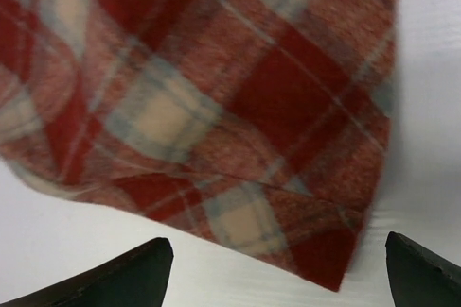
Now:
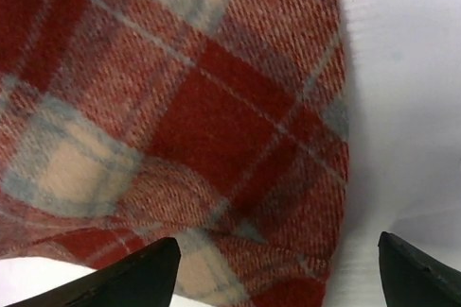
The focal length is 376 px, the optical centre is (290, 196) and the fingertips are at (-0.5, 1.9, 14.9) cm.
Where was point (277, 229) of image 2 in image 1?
[322, 185]
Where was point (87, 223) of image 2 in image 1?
[161, 168]
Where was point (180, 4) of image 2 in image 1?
out of view
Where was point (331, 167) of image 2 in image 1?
[374, 137]
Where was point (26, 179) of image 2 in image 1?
[125, 120]
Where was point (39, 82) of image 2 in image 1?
[152, 44]
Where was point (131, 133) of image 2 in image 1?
[218, 91]
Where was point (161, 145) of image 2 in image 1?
[240, 104]
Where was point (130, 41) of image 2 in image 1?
[227, 20]
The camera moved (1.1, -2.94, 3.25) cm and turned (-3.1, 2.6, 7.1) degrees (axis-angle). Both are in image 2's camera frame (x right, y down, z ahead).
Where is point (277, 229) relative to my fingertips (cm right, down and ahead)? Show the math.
In image 1: (322, 185)
Lens distortion: small
Without the rotation = (322, 185) rotated by (3.1, -2.6, -7.1) degrees = (302, 162)
Parallax in y = 162 - 229 = -67 px
Pixels from centre = 162 - 196 = -34 px
Depth = (focal length * move down - pixels from centre * move ahead) / parallax = (376 * (-2.94) - (-34) * 3.25) / (-67) = (-1105.44 - (-110.5)) / (-67) = -994.94 / (-67) = 14.8 cm
Right of the camera = (x - centre x) * depth / focal length = (277 - 290) * 14.8 / 376 = -0.5 cm
Down from the camera = (y - centre y) * depth / focal length = (229 - 196) * 14.8 / 376 = 1.3 cm
From the fingertips = (right, down, depth) - fingertips = (-0.5, 1.3, 14.8) - (-0.5, 1.9, 14.9) = (0.0, -0.6, -0.1) cm
Between the fingers? yes
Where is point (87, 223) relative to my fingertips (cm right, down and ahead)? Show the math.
In image 1: (161, 168)
Lens distortion: small
Without the rotation = (161, 168) rotated by (3.1, -2.6, -7.1) degrees = (137, 164)
Parallax in y = 164 - 223 = -59 px
Pixels from centre = 164 - 196 = -32 px
Depth = (focal length * move down - pixels from centre * move ahead) / parallax = (376 * (-2.94) - (-32) * 3.25) / (-59) = (-1105.44 - (-104)) / (-59) = -1001.44 / (-59) = 17.0 cm
Right of the camera = (x - centre x) * depth / focal length = (87 - 290) * 17.0 / 376 = -9.2 cm
Down from the camera = (y - centre y) * depth / focal length = (223 - 196) * 17.0 / 376 = 1.2 cm
From the fingertips = (right, down, depth) - fingertips = (-9.2, 1.2, 17.0) - (-0.5, 1.9, 14.9) = (-8.7, -0.7, 2.1) cm
Between the fingers? no
